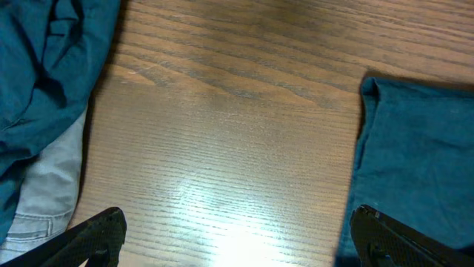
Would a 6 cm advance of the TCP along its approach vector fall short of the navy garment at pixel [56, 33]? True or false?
True
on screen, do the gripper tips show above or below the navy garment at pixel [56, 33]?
Below
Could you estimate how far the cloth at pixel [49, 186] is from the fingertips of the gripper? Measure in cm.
20.8 cm
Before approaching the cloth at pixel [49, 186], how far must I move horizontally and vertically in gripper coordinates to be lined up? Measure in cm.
Left: 17.0 cm / down: 6.5 cm
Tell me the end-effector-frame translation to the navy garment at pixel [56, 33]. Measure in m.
Left: 0.151 m / up: 0.060 m / forward: 0.142 m
